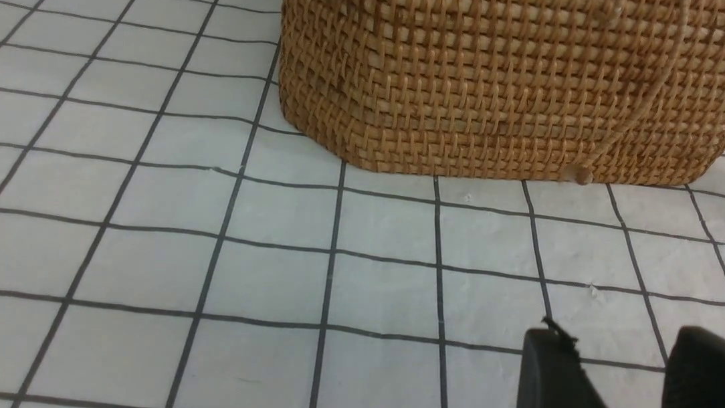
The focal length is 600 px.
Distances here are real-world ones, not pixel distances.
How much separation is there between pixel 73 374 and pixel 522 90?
8.52 inches

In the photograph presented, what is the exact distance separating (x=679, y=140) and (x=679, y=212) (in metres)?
0.04

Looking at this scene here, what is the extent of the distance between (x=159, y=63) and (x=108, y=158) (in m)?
0.08

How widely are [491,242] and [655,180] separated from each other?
0.11 m

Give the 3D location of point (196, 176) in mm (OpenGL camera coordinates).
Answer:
(-78, 13, -289)

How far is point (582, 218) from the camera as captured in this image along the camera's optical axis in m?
0.30

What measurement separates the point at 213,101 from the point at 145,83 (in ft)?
0.12

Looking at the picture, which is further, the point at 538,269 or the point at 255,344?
the point at 538,269

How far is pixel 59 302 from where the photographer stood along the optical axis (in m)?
0.23

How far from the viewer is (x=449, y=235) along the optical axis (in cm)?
28.4

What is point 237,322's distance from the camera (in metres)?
0.24

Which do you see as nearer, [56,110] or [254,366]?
[254,366]

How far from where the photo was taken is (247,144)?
12.21 inches

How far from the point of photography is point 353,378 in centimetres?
22.5

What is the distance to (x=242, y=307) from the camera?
0.24 metres

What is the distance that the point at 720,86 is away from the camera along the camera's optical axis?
0.939ft

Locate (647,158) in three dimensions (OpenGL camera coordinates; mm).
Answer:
(150, 24, -315)

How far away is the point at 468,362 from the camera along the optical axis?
0.776 feet

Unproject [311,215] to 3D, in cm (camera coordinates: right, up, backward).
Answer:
(-2.4, -0.5, -28.1)

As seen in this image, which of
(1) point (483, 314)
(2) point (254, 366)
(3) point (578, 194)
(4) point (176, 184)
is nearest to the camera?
(2) point (254, 366)

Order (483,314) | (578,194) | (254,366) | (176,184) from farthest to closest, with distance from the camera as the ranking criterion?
(578,194)
(176,184)
(483,314)
(254,366)

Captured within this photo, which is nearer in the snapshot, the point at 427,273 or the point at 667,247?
the point at 427,273

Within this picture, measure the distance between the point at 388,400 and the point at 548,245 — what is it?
0.12 meters
